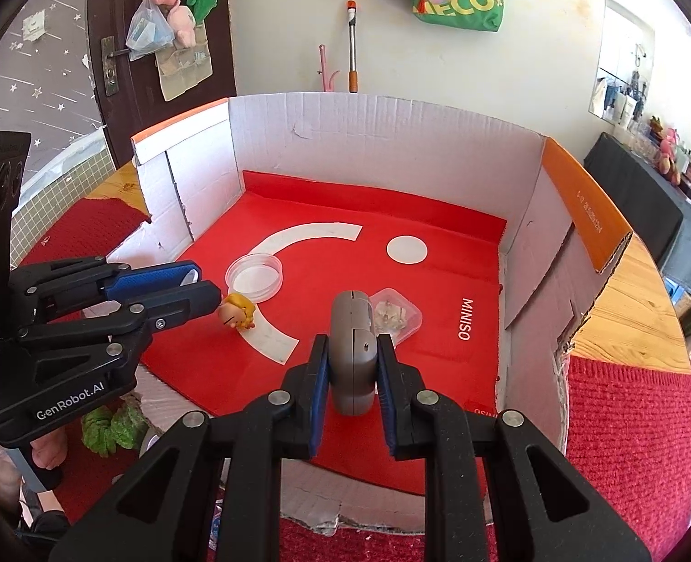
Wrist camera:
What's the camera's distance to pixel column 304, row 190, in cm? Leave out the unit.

25.3

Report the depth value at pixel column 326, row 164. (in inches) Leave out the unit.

9.2

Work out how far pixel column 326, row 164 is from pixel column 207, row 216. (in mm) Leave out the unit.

121

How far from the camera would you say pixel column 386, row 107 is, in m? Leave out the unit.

0.183

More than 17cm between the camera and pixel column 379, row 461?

no

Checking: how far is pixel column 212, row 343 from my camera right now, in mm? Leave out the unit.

160

